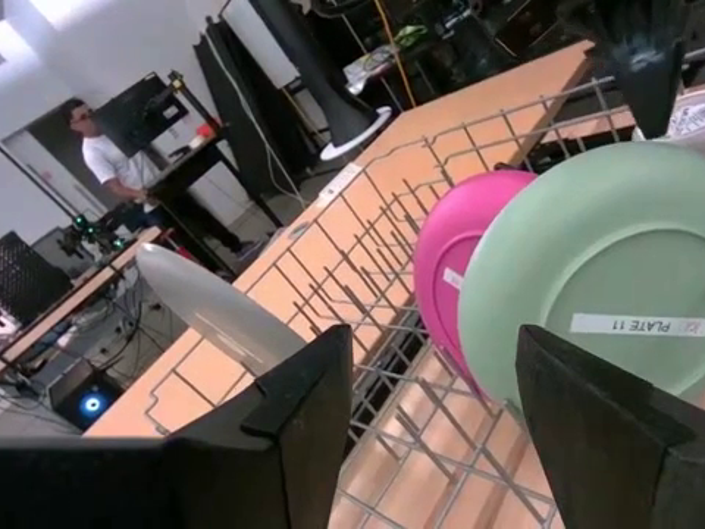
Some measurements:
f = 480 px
Give me the depth of pixel 105,337. (Unit: cm)
323.5 cm
Along the viewing direction, how far away is pixel 699,105? (Unit: cm)
38.3 cm
Pixel 44,409 and pixel 676,450: which one is nearer to the camera?
Pixel 676,450
What distance is pixel 545,354 from the camera at? (Unit: cm)
8.9 cm
Quick check: how far is pixel 312,375 from pixel 169,188? (Unit: cm)
321.9 cm
How far does pixel 169,188 lie from the point of view of this shot? (Unit: cm)
304.9 cm
How far is pixel 312,375 from where the picture was taken? (Unit: cm)
7.9 cm
